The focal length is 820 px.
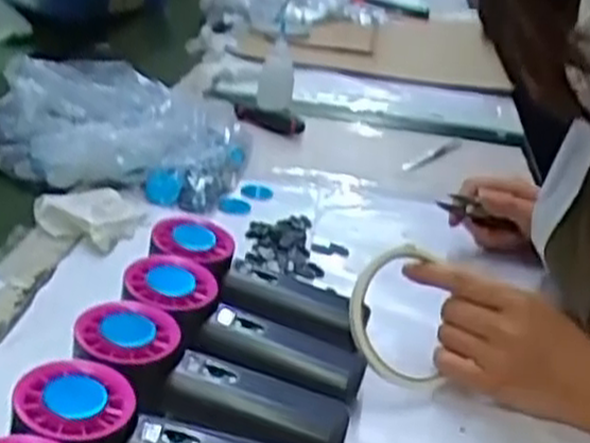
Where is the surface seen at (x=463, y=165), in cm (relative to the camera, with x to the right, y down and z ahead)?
(19.7, -6.6, 96.8)

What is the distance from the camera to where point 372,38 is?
121.3 cm

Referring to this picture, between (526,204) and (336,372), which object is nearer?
(336,372)

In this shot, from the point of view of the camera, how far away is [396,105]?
44.03 inches

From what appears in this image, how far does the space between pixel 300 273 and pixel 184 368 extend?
0.207 meters

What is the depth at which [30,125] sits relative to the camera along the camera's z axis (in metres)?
0.742

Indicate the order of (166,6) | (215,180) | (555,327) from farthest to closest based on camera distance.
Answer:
(166,6) → (215,180) → (555,327)

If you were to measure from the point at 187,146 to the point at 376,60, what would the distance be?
23.15 inches

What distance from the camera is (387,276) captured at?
2.079ft

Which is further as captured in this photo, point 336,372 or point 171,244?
point 171,244

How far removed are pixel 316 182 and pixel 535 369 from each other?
0.327m

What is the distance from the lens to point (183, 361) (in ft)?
1.495

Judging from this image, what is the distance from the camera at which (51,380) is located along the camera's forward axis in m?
0.403

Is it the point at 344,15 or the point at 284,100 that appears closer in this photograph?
the point at 284,100

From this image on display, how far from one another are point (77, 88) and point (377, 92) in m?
0.513

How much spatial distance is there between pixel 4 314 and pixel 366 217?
33.0cm

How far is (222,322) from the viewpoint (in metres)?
0.501

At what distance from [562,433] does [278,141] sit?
1.641 feet

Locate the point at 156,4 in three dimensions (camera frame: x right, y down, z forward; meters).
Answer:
(-0.223, -0.348, 1.323)

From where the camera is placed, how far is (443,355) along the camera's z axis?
0.513m

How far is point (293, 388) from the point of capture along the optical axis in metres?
0.453

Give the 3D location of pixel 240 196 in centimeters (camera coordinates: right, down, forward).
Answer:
(-4.9, -2.3, 74.2)

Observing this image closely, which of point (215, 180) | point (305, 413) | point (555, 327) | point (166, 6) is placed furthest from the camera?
point (166, 6)
